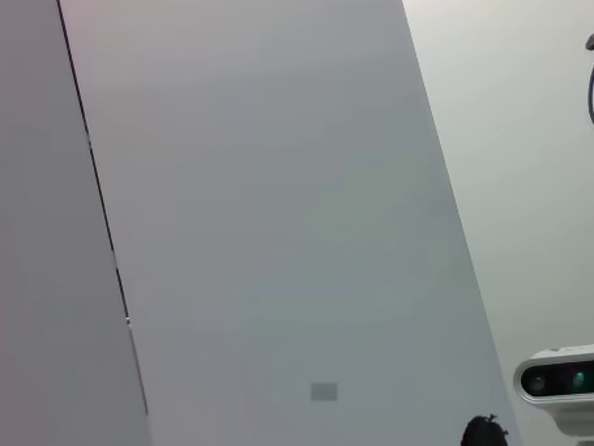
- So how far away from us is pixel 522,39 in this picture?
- 1795 mm
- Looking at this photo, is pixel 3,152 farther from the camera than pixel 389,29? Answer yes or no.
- no
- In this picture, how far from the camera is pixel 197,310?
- 857 mm
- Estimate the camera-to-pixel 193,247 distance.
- 869 mm
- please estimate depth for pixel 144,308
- 853 mm
